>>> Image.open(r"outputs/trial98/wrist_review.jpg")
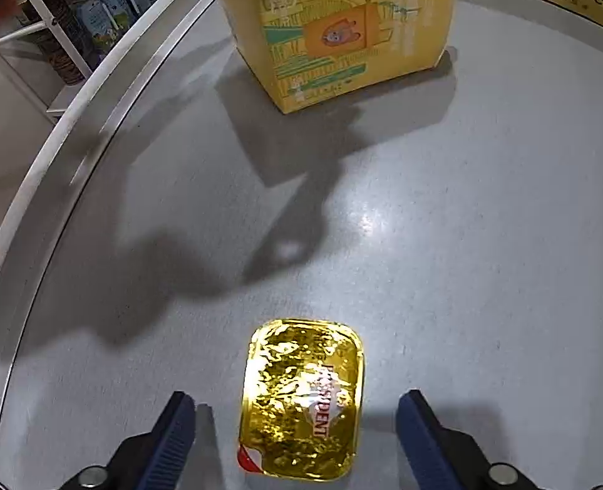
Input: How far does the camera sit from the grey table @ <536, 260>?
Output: 0.133 metres
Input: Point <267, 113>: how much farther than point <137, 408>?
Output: 0.051 metres
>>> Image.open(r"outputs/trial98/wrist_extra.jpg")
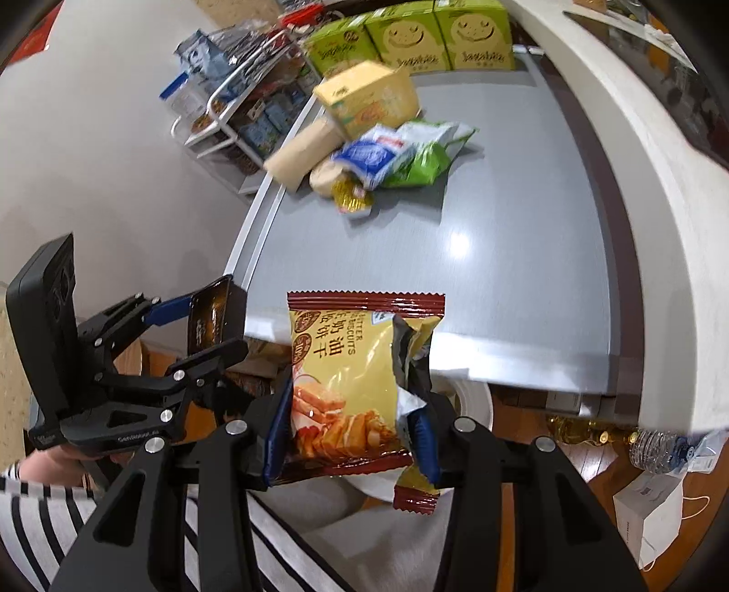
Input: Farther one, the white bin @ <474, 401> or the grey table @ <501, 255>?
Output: The white bin
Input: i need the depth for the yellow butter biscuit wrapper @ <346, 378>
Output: 0.089 metres
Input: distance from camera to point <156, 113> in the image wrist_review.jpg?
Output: 0.190 metres
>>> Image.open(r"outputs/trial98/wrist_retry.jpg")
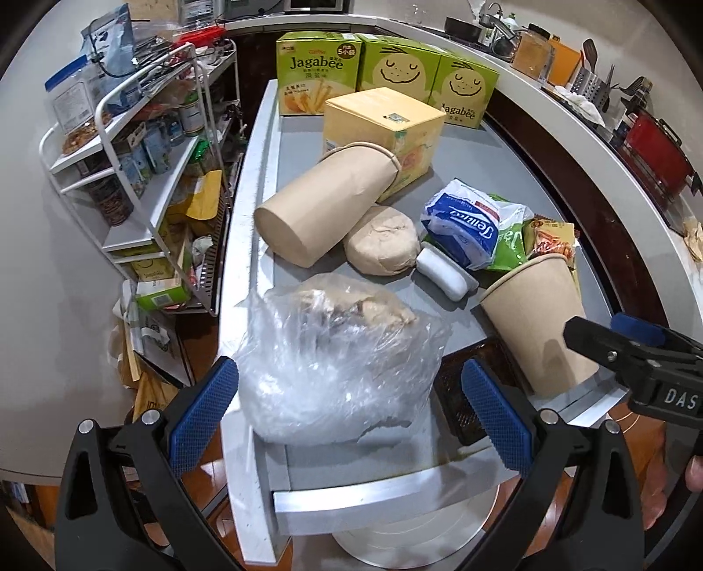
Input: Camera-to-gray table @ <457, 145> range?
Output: 0.312 metres
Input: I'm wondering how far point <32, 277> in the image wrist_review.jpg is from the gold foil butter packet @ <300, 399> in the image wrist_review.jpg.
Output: 0.148 metres
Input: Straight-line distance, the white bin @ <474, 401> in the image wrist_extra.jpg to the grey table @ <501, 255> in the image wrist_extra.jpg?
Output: 0.300 metres
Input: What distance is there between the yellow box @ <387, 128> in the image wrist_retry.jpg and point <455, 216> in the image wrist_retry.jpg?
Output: 0.081 metres
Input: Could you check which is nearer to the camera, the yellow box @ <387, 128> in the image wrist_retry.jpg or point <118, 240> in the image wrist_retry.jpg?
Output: The yellow box @ <387, 128> in the image wrist_retry.jpg
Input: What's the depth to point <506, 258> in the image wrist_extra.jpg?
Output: 0.195 metres
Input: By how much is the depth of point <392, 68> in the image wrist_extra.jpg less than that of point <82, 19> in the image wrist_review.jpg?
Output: 0.291 metres
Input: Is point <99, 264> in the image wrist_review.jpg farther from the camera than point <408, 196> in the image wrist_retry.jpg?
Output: No
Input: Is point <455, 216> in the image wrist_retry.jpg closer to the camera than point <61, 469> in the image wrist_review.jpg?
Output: No
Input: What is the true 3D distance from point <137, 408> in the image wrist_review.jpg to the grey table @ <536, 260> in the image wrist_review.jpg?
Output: 0.165 metres
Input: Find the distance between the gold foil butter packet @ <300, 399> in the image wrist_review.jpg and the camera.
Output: 0.106 metres
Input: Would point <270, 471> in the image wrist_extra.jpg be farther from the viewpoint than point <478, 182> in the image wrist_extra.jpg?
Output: No
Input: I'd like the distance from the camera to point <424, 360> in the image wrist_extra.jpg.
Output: 0.109 metres
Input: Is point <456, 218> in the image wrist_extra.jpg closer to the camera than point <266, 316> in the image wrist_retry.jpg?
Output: No
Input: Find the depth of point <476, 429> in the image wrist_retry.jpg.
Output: 0.128 metres
